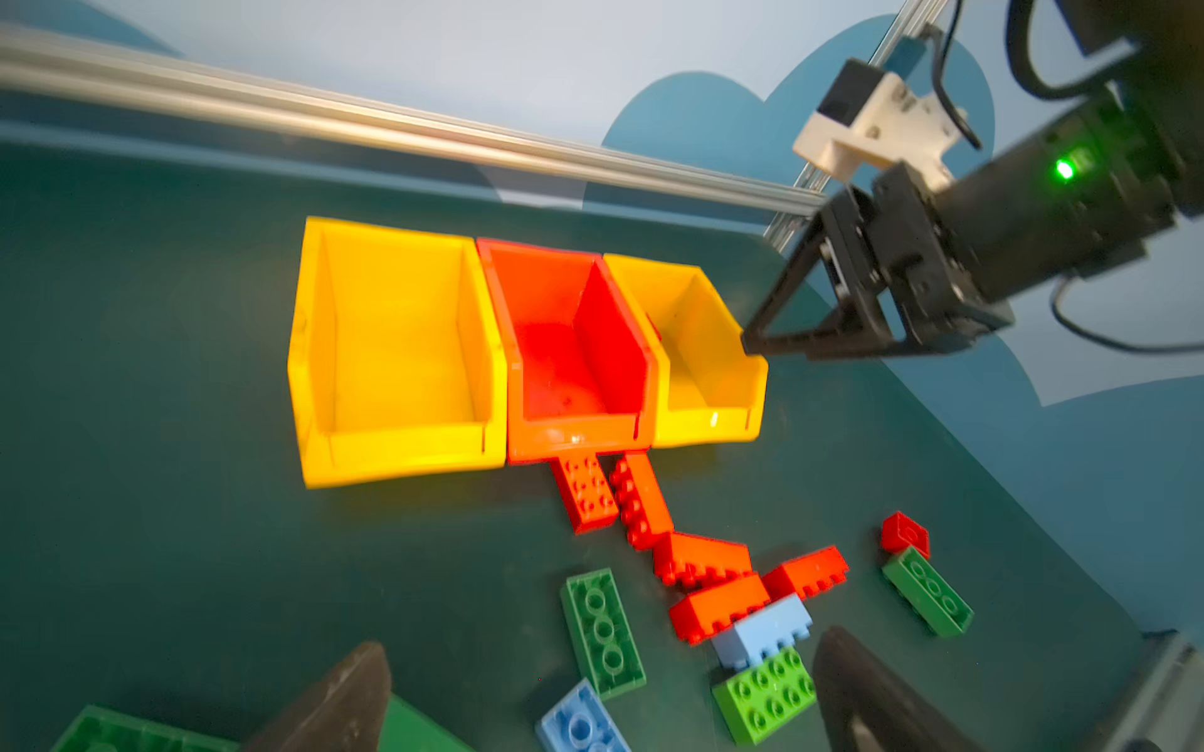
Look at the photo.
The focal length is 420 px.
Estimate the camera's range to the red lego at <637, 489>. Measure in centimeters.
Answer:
30.9cm
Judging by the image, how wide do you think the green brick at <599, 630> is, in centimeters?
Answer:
3.6cm
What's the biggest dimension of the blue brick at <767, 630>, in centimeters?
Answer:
7.1cm
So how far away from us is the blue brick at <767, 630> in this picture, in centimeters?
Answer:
27.9cm
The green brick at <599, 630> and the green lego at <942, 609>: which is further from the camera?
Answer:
The green lego
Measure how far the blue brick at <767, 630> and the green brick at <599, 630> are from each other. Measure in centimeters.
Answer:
11.3cm
